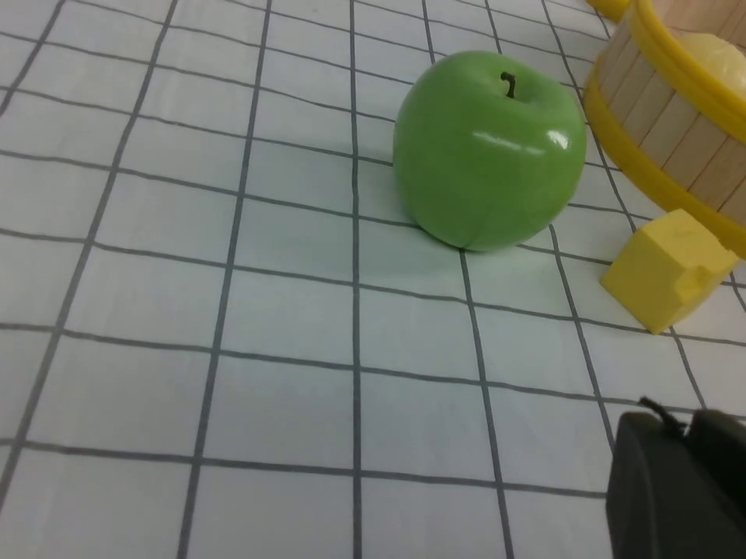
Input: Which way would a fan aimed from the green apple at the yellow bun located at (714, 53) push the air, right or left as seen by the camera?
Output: Right
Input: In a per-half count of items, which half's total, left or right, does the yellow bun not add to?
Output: Left
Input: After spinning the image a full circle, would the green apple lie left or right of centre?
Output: Right
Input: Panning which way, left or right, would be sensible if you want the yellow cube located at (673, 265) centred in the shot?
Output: Right
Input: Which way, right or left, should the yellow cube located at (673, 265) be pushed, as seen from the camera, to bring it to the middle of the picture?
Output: Left
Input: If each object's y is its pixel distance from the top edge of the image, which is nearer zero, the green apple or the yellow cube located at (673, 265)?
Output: The green apple
